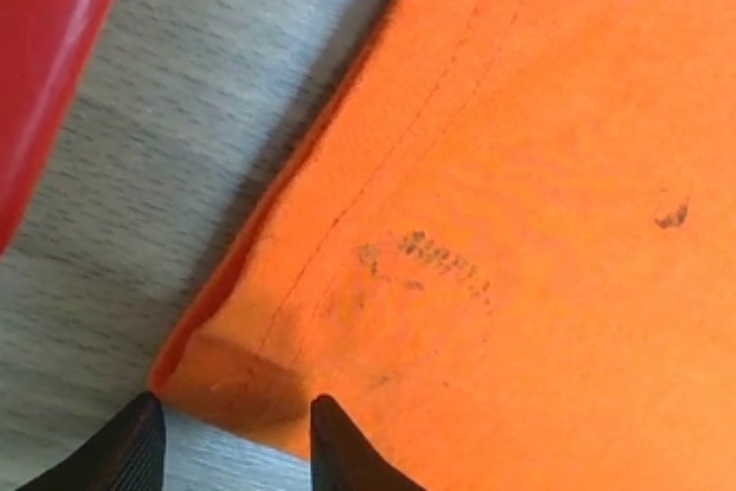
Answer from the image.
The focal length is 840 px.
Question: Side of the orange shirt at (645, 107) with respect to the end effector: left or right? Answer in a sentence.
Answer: The orange shirt at (645, 107) lies to the gripper's right.

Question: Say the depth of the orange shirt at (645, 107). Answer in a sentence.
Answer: The distance between the lens and the orange shirt at (645, 107) is 6.0 in.

